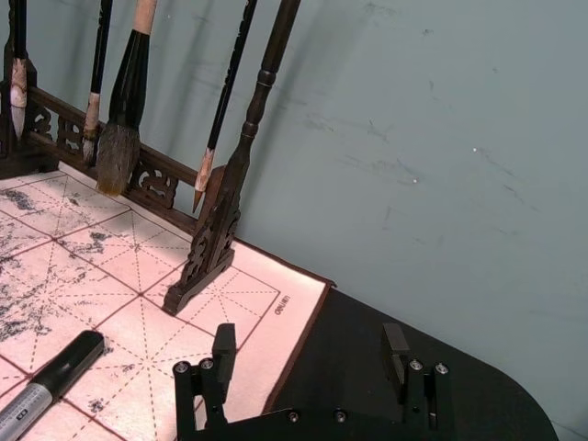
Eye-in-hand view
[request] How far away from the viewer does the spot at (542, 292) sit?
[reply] 37.4 centimeters
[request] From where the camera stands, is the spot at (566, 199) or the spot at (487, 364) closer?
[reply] the spot at (566, 199)
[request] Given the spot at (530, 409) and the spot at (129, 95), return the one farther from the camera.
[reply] the spot at (530, 409)
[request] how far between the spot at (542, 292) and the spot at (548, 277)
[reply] 1.8 centimeters
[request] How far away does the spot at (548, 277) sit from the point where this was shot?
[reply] 36.8 centimeters
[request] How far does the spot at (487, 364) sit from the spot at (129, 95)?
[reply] 45.4 centimeters
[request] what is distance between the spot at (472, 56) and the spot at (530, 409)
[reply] 34.9 centimeters
